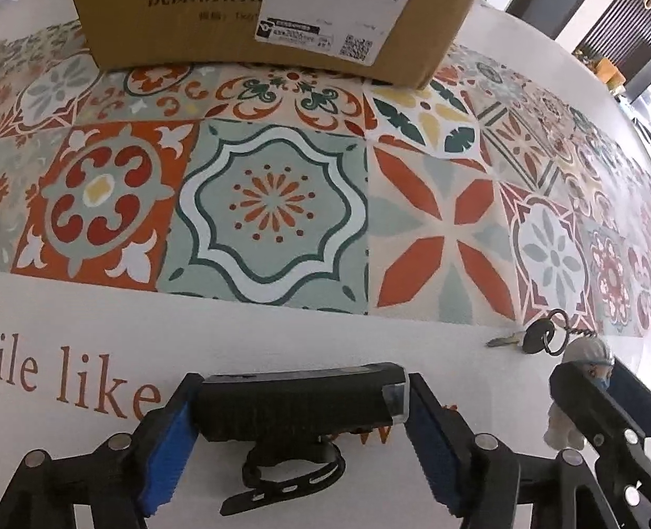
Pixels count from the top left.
Input: what is distance of the surface at <100, 323> to the camera
Output: 114 mm
Input: When you look at this photo, can you tell me which of the two, the rubber strap at pixel <291, 472> or the surface at <545, 183>, is positioned farther away from the camera that took it?
Output: the surface at <545, 183>
Input: I want to know how far the black bike light at pixel <302, 403> is from the camera.
Output: 95 mm
Input: Give the depth of the surface at <531, 319> relative to the camera.
Output: 158 mm
Input: Need depth of the surface at <249, 123> from the camera.
Output: 164 mm
Input: Depth estimate for the surface at <267, 39>, please.
Output: 161 mm
Input: need distance the surface at <517, 415> to the surface at <249, 123>
Output: 215 mm
